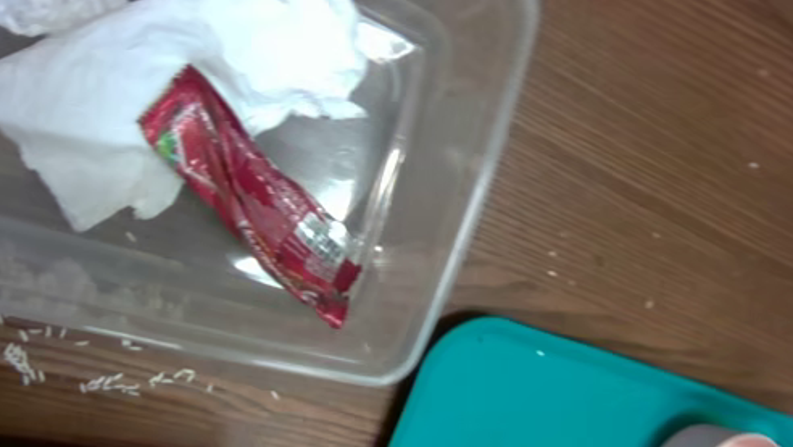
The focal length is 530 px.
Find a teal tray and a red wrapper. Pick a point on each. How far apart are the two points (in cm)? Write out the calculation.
Teal tray: pixel (543, 417), depth: about 39.8 cm
Red wrapper: pixel (300, 242), depth: about 27.8 cm
Offset across the image: about 20.1 cm
Depth offset = 39.8 - 27.8 = 12.0 cm
Distance = sqrt(offset across the image^2 + depth offset^2) = sqrt(20.1^2 + 12.0^2) = 23.4 cm
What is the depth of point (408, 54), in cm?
29.9
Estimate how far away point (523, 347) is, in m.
0.378
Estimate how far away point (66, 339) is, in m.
0.278
